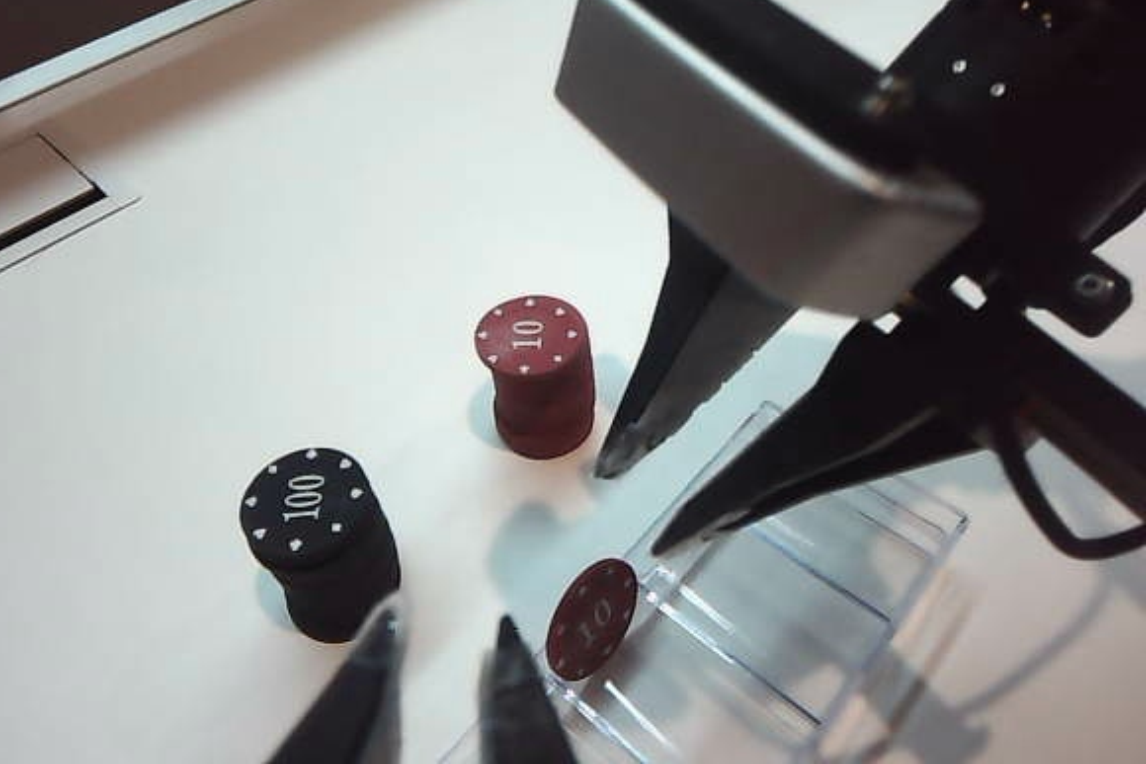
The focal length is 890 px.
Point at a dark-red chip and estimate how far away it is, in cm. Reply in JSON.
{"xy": [589, 620], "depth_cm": 26.8}
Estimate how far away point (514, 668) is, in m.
0.085
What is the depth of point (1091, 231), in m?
0.182
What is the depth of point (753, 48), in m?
0.127
